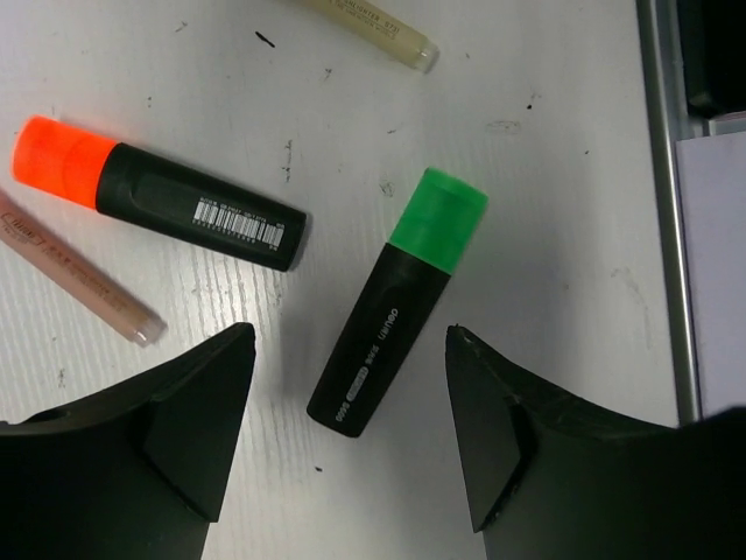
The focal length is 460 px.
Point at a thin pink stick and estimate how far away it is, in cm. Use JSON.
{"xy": [76, 271], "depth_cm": 17.1}
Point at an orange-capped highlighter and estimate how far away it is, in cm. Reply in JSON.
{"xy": [157, 193], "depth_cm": 16.4}
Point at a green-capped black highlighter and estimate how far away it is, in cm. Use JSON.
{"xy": [396, 315], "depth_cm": 16.8}
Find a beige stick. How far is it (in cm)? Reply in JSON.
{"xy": [373, 29], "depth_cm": 17.2}
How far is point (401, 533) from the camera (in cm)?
18.9
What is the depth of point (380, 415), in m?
0.18
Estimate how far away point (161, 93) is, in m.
0.18
